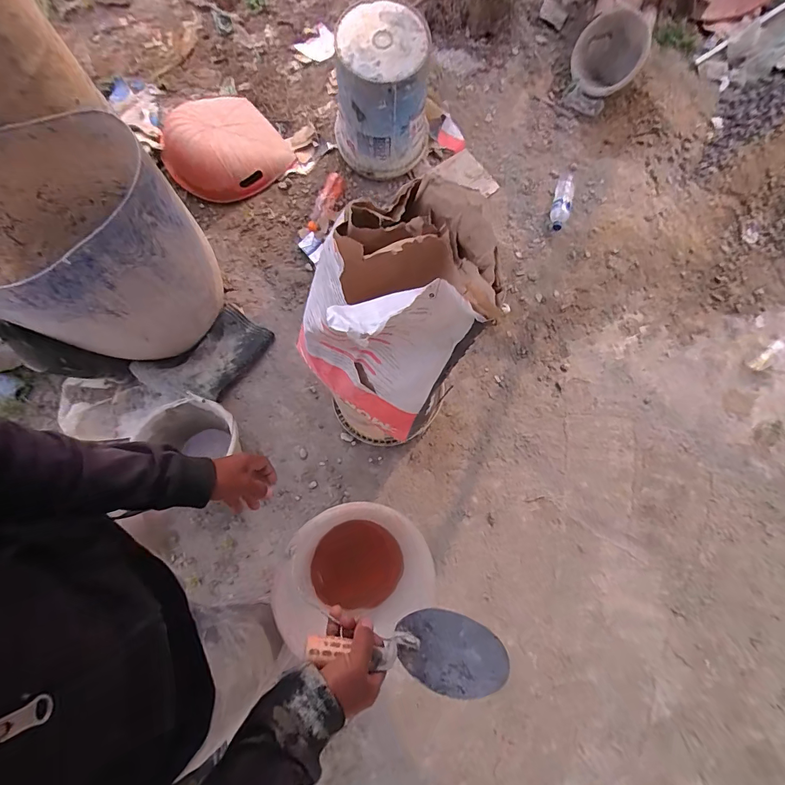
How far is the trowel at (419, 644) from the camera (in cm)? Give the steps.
Opposite edges: (310, 636), (505, 683)
True size ≈ 24.2 cm
Apparent size = √((505 - 310)² + (683 - 636)²) = 201 px
Focal length ≈ 400 px
Depth = focal length · true size / apparent size = 400 · 24.2 / 201 = 48.2 cm
